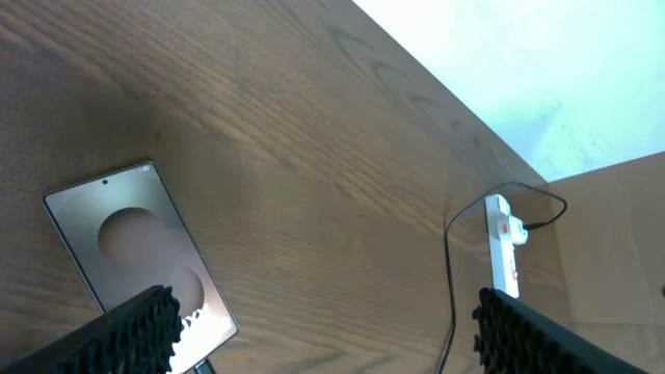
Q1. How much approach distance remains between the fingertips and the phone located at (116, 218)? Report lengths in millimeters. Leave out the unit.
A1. 144

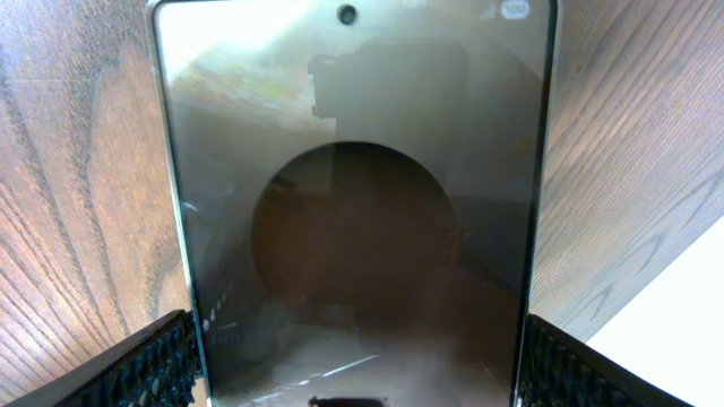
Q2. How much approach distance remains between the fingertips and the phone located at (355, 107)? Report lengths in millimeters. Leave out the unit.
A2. 7

